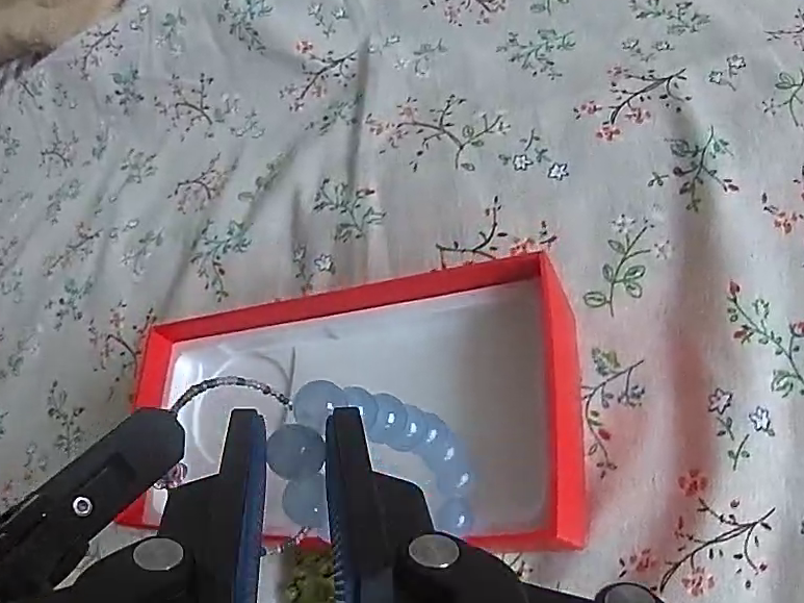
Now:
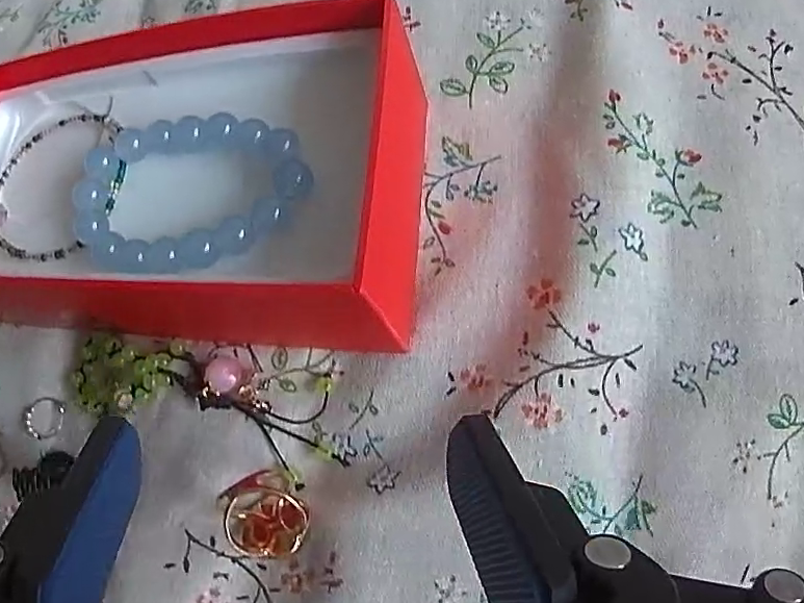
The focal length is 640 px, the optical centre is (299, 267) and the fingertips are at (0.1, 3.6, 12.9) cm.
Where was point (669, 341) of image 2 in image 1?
[796, 499]
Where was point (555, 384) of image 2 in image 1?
[707, 557]
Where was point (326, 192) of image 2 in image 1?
[511, 439]
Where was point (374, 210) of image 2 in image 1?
[560, 467]
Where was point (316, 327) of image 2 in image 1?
[512, 548]
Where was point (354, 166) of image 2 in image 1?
[533, 416]
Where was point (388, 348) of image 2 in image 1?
[568, 548]
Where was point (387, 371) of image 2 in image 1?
[569, 565]
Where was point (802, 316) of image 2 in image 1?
out of view
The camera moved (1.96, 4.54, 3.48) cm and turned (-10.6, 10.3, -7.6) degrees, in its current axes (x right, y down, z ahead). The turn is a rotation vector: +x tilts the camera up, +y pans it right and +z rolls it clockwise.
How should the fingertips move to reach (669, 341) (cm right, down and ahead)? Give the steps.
In image 1: (796, 499)
Lens distortion: too large to triangulate
Estimated depth ≈ 17.0 cm
Right of the camera ≈ 11.2 cm
Down from the camera ≈ 2.2 cm
From the fingertips = (right, down, depth) - fingertips = (11.2, 2.2, 17.0) - (0.1, 3.6, 12.9) = (11.1, -1.4, 4.1) cm
Between the fingers? no
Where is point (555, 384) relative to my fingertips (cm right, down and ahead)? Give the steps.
In image 1: (707, 557)
Lens distortion: too large to triangulate
Estimated depth ≈ 17.0 cm
Right of the camera ≈ 7.3 cm
Down from the camera ≈ 3.4 cm
From the fingertips = (right, down, depth) - fingertips = (7.3, 3.4, 17.0) - (0.1, 3.6, 12.9) = (7.2, -0.2, 4.1) cm
Between the fingers? no
